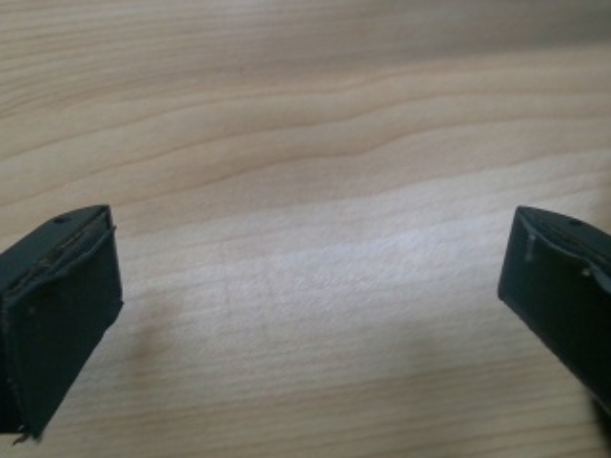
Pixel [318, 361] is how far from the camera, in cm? 11.2cm
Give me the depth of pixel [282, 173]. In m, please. 0.135m
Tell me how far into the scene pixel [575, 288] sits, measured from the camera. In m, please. 0.074m
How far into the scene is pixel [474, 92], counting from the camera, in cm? 16.0cm
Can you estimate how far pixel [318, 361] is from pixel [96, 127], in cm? 10.3cm
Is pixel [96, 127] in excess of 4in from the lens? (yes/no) yes
